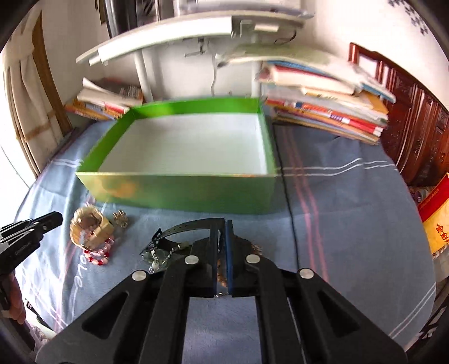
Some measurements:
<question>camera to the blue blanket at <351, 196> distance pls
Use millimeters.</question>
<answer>217 mm</answer>
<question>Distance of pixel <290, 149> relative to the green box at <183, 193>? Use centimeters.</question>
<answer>21.0 cm</answer>
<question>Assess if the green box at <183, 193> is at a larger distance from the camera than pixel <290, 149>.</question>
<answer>no</answer>
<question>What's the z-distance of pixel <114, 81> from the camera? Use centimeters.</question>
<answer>46.1 cm</answer>
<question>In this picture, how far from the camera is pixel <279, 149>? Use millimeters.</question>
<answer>300 mm</answer>
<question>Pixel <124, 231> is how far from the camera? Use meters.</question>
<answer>0.209 m</answer>
